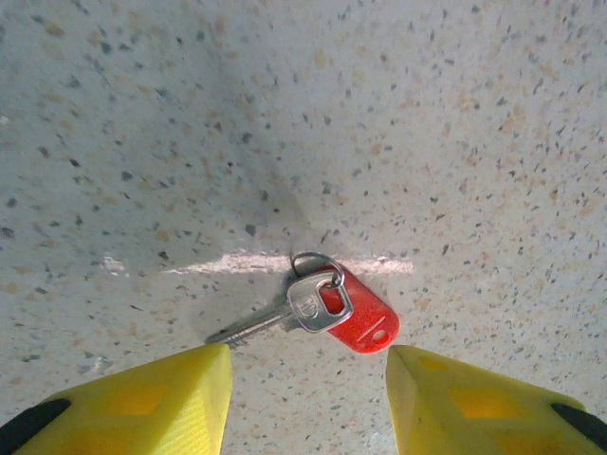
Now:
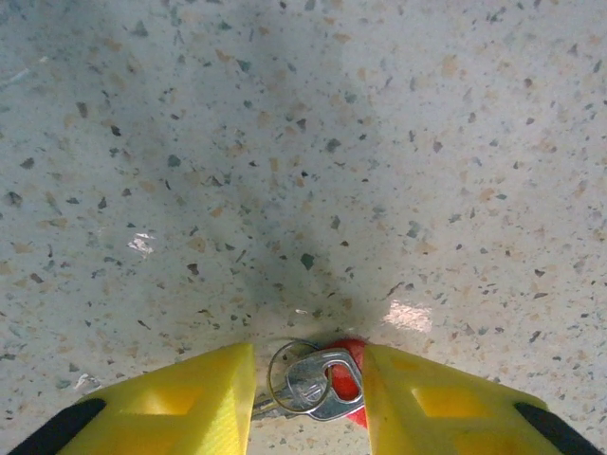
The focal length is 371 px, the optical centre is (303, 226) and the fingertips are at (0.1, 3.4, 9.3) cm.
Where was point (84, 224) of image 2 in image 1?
[68, 240]
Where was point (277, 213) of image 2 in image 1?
[218, 199]
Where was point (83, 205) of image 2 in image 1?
[63, 225]
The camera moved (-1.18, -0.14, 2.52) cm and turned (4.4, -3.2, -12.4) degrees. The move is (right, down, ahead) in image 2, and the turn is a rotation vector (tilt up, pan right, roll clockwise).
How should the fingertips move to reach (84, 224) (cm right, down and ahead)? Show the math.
Same point in image 1: (68, 240)
Lens distortion: small
Corrected for the turn = (68, 240) rotated by (-4.4, 3.2, 12.4) degrees = (95, 220)
Shift in x = 95 − 84 = 11 px
Pixels from centre = 95 − 303 = -208 px
Depth = (focal length × move right − pixels from centre × move ahead) / shift = (371 × (-1.18) − (-208) × 2.52) / 11 = (-437.78 − (-524.16)) / 11 = 86.38 / 11 = 7.9 cm
Right of the camera = (x − centre x) × depth / focal length = (84 − 303) × 7.9 / 371 = -4.7 cm
Down from the camera = (y − centre y) × depth / focal length = (224 − 226) × 7.9 / 371 = 0.0 cm
From the fingertips = (right, down, depth) − fingertips = (-4.7, 0.0, 7.9) − (0.1, 3.4, 9.3) = (-4.8, -3.4, -1.4) cm
Between the fingers? no
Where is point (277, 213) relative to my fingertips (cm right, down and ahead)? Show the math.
Same point in image 1: (218, 199)
Lens distortion: small
Corrected for the turn = (218, 199) rotated by (-4.4, 3.2, 12.4) degrees = (244, 212)
Shift in x = 244 − 277 = -33 px
Pixels from centre = 244 − 303 = -59 px
Depth = (focal length × move right − pixels from centre × move ahead) / shift = (371 × (-1.18) − (-59) × 2.52) / (-33) = (-437.78 − (-148.68)) / (-33) = -289.1 / (-33) = 8.8 cm
Right of the camera = (x − centre x) × depth / focal length = (277 − 303) × 8.8 / 371 = -0.6 cm
Down from the camera = (y − centre y) × depth / focal length = (213 − 226) × 8.8 / 371 = -0.3 cm
From the fingertips = (right, down, depth) − fingertips = (-0.6, -0.3, 8.8) − (0.1, 3.4, 9.3) = (-0.7, -3.7, -0.5) cm
Between the fingers? no
